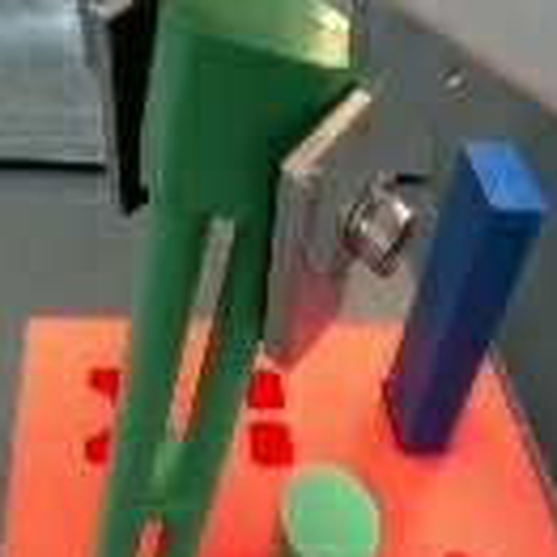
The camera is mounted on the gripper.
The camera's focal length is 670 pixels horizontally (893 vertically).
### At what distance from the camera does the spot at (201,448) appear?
~6.4 inches.

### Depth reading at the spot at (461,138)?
~19.9 inches.

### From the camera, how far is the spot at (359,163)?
~4.3 inches.

